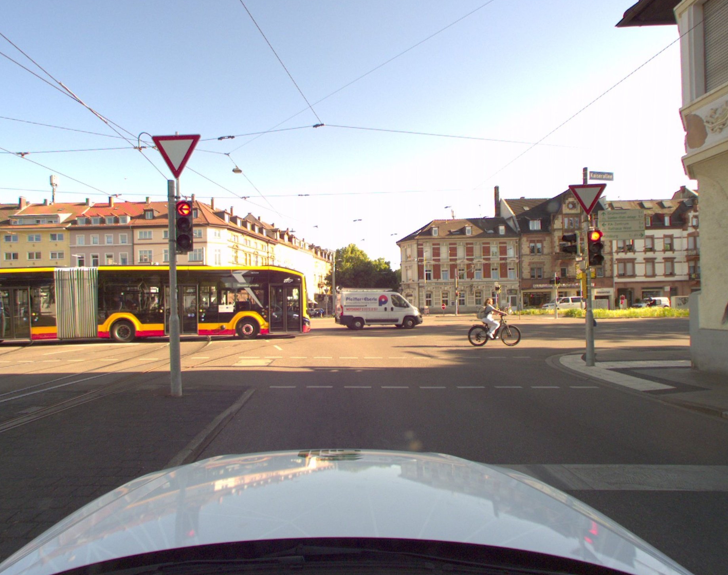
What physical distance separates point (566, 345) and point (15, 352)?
19.1 meters

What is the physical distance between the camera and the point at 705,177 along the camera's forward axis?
8249mm

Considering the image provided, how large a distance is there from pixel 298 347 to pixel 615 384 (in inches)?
347

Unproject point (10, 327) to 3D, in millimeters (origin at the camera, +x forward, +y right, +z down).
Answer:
(15832, -16128, 1778)

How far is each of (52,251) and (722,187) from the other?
233 feet

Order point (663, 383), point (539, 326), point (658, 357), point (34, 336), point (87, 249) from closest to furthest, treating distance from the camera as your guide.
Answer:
point (663, 383)
point (658, 357)
point (34, 336)
point (539, 326)
point (87, 249)

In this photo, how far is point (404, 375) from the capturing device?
26.8 feet

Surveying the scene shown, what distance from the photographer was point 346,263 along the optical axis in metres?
66.6

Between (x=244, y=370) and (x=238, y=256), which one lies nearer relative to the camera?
(x=244, y=370)

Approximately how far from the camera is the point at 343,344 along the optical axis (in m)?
13.9

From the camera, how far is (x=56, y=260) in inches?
2119

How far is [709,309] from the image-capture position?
26.7ft

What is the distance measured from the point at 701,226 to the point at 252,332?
14.2 meters

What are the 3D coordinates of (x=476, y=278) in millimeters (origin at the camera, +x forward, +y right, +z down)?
(59836, 16397, -1155)

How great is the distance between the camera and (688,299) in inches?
333

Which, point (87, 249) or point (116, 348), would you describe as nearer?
point (116, 348)

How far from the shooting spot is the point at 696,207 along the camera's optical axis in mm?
8307

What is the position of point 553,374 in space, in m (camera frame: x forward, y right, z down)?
(8.52, 3.92, 1.83)

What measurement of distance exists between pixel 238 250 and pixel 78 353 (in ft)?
169

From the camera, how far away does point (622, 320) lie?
88.4 feet

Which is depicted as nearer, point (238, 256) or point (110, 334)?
point (110, 334)

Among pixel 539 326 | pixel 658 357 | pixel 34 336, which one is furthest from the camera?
pixel 539 326

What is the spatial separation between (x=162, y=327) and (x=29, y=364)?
24.6ft
